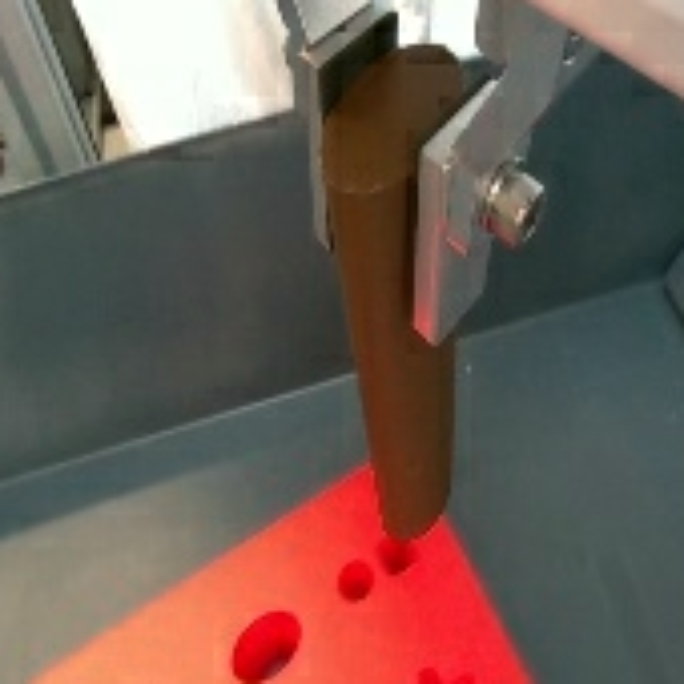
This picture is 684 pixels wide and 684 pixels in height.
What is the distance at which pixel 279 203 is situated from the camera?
40.2 centimetres

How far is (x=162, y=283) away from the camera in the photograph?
0.414 metres

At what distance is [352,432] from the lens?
43.8cm

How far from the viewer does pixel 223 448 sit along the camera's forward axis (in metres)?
0.446

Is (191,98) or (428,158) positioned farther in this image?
(191,98)

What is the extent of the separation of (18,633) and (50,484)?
3.28 inches

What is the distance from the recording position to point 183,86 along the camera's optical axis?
1.628 ft

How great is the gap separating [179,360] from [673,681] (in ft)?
1.112

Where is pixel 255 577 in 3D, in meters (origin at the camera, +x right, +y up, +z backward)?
(-0.047, -0.096, -0.339)

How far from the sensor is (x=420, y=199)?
12.3 centimetres

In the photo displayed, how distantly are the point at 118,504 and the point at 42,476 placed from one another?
0.217 feet

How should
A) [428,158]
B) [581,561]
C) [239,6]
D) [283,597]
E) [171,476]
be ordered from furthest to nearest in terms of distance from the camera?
[239,6] > [171,476] > [581,561] > [283,597] > [428,158]

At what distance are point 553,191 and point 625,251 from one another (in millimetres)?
77

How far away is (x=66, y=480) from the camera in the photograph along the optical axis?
44.9cm

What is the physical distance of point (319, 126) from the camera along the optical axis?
13.2 centimetres

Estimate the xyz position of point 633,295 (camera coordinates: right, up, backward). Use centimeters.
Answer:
(22.0, 2.6, -46.6)

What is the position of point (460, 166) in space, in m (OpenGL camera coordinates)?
(0.021, 0.024, -0.113)

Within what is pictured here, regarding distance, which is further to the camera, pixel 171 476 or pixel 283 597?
pixel 171 476

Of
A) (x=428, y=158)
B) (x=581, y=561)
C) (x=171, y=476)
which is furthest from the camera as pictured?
(x=171, y=476)

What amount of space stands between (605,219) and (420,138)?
359 mm

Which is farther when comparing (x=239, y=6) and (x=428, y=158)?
(x=239, y=6)

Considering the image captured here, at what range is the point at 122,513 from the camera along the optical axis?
42.9cm

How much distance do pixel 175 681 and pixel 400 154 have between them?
265 mm
